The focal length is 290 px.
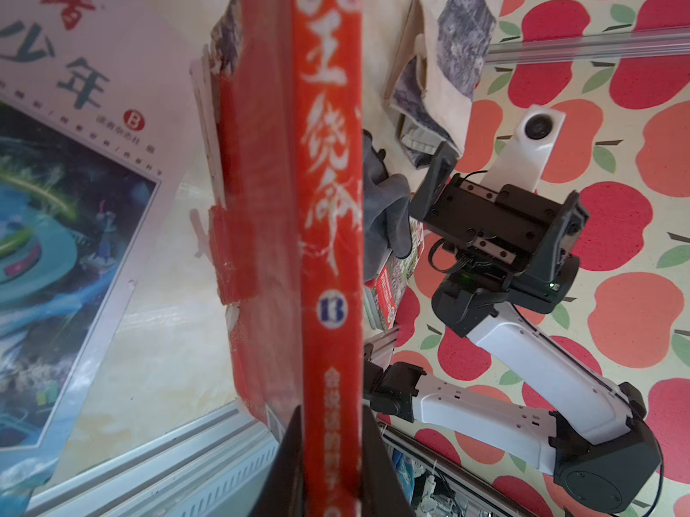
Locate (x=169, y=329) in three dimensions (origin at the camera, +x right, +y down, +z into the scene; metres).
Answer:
(-0.150, 0.056, 0.240)

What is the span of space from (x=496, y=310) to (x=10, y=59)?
432mm

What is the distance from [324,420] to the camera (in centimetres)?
6.9

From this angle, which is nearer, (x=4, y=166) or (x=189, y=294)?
(x=4, y=166)

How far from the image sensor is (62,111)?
149 millimetres

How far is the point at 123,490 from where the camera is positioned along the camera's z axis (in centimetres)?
24.0

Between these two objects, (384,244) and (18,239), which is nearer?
(18,239)

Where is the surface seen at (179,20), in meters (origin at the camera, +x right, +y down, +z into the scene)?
(-0.114, -0.153, 0.190)

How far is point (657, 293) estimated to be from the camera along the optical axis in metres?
0.621

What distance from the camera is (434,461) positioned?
0.799 meters

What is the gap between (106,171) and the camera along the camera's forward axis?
17.4 cm

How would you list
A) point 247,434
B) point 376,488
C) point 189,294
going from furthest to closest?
point 247,434 > point 189,294 > point 376,488

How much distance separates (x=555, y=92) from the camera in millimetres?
725

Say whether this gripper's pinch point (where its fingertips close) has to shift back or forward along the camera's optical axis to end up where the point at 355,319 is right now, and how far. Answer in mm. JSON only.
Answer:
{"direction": "back", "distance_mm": 32}

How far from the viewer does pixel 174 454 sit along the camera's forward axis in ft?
0.911

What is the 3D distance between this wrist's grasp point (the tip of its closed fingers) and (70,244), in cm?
18.4

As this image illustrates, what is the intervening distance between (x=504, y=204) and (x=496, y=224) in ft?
0.061

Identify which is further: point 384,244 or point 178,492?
point 384,244

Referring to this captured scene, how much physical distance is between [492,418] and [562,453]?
79 millimetres

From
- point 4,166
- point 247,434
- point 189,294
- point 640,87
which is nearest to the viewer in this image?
point 4,166

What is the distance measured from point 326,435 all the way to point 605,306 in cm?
81.9

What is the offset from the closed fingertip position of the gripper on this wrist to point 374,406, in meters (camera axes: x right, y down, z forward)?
(0.056, 0.203, 0.436)

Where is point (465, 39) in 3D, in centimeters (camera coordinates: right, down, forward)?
(21.7, -37.4, 53.0)

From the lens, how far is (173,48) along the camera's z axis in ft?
0.627

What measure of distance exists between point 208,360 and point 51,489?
12.6 cm

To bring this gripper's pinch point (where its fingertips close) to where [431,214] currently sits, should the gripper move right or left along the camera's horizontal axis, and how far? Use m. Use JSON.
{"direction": "right", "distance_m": 0.095}

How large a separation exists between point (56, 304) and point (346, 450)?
0.200 m
